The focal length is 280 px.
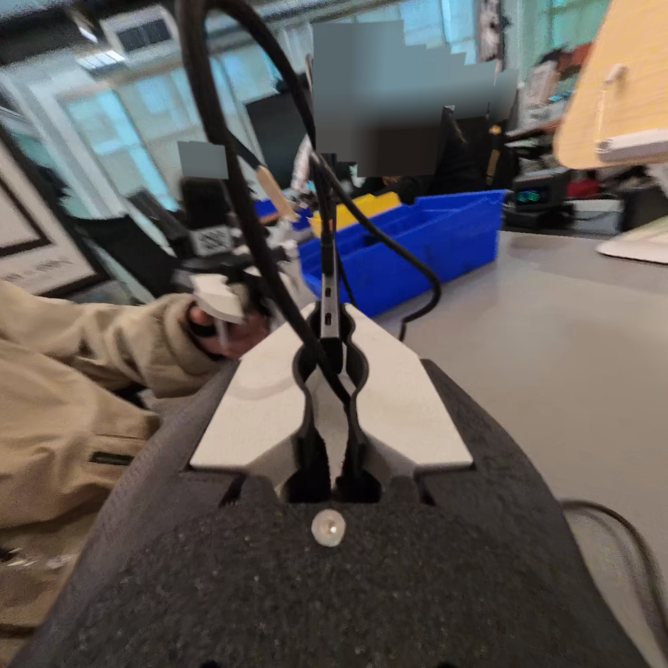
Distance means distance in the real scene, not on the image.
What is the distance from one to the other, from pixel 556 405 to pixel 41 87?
19.590ft

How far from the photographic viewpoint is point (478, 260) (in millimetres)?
445

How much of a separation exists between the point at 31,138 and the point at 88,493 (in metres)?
5.361

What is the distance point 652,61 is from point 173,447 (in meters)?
0.514

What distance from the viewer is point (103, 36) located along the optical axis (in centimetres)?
330.3

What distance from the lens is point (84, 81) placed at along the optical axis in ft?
11.858

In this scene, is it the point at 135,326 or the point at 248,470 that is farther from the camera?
the point at 135,326

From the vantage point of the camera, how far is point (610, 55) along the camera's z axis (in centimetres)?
31.4

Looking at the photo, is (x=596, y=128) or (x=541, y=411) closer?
(x=541, y=411)

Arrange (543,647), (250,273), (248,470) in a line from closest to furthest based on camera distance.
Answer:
(543,647) → (248,470) → (250,273)

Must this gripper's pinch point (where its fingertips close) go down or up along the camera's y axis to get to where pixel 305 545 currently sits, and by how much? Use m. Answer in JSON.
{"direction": "down", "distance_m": 0.051}

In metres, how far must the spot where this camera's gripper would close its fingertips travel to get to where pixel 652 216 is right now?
0.523

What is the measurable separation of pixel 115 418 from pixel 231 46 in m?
5.643

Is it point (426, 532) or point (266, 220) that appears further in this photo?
point (266, 220)

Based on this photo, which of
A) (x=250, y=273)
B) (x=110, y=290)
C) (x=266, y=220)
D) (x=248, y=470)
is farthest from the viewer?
(x=266, y=220)

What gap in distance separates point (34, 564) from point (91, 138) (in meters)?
5.773

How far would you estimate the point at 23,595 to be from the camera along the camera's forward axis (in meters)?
0.210

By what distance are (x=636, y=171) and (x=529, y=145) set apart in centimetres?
89.0

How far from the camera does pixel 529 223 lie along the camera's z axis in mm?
522

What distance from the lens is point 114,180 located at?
4226mm

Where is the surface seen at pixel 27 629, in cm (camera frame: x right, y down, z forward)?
(-22.0, 21.3, 20.1)

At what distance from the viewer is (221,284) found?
0.785 ft

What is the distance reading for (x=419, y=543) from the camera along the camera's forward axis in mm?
47

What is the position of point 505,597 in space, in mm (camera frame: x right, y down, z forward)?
(26, 39, 42)

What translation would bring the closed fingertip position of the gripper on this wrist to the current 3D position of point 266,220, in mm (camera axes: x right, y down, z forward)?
(-450, -748, 1726)

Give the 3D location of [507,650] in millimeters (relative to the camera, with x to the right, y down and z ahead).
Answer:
(23, 42, 37)

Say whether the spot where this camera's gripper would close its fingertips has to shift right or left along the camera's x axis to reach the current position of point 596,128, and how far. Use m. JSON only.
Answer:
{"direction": "right", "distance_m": 0.302}
